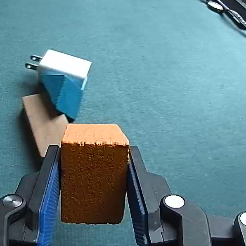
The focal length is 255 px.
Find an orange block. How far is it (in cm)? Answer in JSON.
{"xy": [93, 174], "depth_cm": 10.3}
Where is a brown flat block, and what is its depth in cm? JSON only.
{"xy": [41, 123], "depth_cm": 18.6}
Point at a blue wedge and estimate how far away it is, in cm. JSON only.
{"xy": [64, 94], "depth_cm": 19.4}
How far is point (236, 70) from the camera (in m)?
0.294
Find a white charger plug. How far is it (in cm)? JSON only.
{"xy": [64, 67], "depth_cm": 22.1}
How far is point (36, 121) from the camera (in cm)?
18.7
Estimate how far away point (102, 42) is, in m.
0.296
